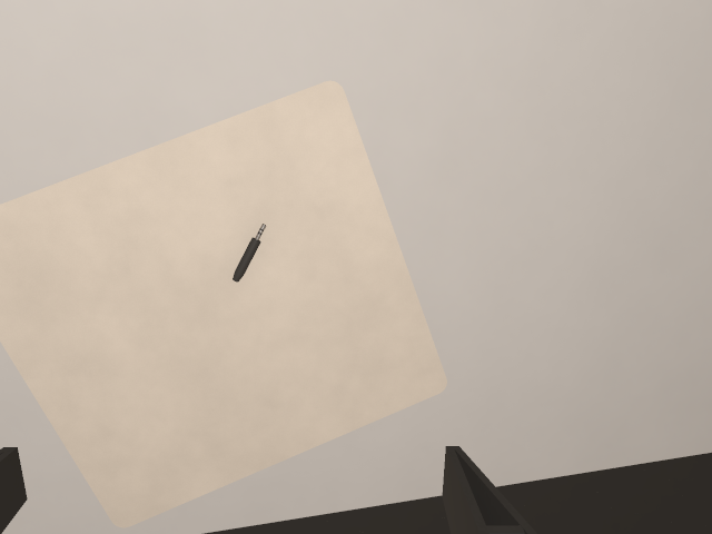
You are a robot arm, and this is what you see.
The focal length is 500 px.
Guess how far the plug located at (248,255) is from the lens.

Approx. 40.0 cm.

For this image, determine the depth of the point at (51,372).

Approx. 40.3 cm.

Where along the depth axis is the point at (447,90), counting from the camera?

Approx. 40.4 cm.

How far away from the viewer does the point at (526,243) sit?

Approx. 44.4 cm.

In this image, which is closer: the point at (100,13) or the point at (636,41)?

The point at (100,13).

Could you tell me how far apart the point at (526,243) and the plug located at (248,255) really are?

Approx. 24.2 cm.

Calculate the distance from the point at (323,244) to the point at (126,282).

Approx. 15.9 cm.

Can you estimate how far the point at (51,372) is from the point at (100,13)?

Approx. 27.6 cm.

